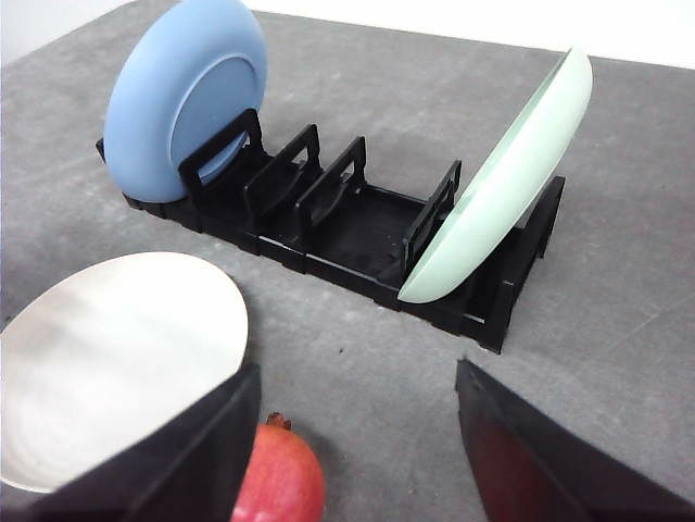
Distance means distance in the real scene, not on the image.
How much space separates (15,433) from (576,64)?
438 millimetres

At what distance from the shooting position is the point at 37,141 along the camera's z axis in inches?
24.54

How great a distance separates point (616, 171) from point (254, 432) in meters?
0.483

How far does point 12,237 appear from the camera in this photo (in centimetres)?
50.4

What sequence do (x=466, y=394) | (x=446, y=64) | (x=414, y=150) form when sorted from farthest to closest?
(x=446, y=64), (x=414, y=150), (x=466, y=394)

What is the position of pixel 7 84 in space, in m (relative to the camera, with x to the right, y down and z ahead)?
(-0.531, -0.266, 0.744)

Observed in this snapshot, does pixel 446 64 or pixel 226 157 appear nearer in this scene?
pixel 226 157

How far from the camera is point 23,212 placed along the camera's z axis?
528mm

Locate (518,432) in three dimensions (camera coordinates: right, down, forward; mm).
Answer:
(29, 31, 88)

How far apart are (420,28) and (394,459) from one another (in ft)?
2.089

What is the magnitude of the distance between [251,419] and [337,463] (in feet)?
0.753

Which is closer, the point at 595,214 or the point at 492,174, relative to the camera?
the point at 492,174

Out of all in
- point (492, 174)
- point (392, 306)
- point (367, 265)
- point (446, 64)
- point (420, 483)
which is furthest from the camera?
point (446, 64)

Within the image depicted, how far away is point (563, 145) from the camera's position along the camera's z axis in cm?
26.6

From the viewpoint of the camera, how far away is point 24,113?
675 mm

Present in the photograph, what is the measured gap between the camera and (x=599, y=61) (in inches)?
24.78

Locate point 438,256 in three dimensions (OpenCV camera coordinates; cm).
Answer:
(4.5, -0.2, 27.2)

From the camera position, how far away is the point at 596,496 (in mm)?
69

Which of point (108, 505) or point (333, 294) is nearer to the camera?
point (108, 505)

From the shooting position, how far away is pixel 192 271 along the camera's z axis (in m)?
0.421

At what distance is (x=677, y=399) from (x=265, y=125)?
0.495 meters

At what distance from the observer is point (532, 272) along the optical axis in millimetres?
411

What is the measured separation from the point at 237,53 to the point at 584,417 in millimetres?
384
